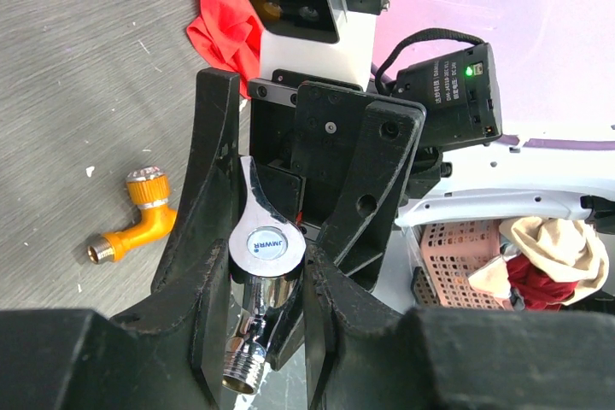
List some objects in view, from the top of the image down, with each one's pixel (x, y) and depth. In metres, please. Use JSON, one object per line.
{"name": "red cloth", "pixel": [226, 33], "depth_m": 0.467}
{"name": "orange pipe elbow", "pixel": [149, 189], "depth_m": 0.347}
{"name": "beige cloth", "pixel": [566, 250], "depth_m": 0.719}
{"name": "pink plastic basket", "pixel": [451, 252], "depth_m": 0.846}
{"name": "beige cloth", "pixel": [492, 278], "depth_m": 0.787}
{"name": "dark red cloth", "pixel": [538, 290], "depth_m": 0.781}

